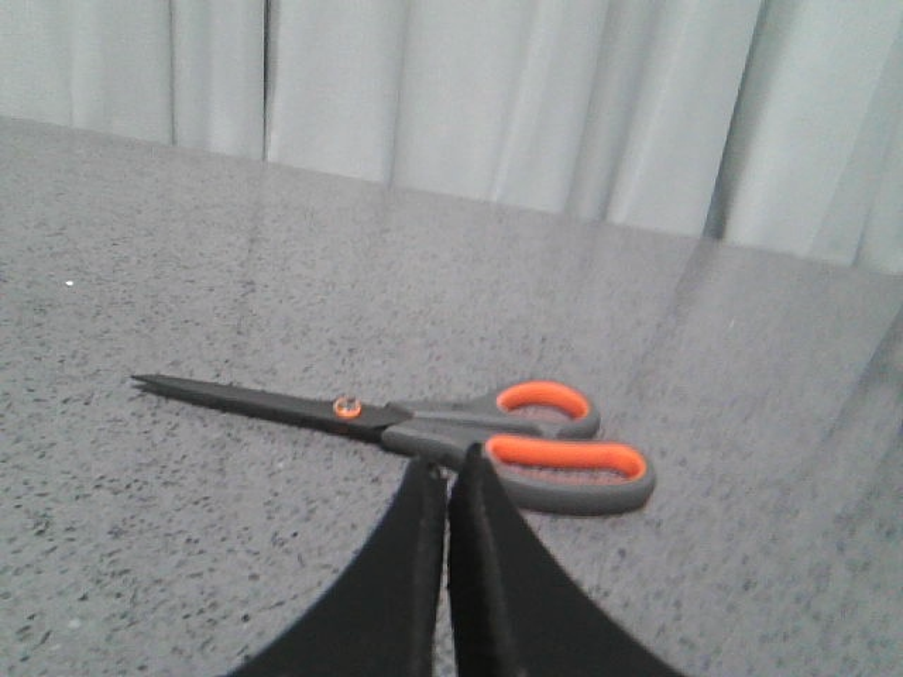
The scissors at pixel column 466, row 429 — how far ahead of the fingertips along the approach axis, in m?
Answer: 0.135 m along the approach axis.
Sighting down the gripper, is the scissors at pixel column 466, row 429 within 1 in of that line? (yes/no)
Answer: no
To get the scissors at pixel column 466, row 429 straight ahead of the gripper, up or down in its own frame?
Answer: It's down in the gripper's frame.
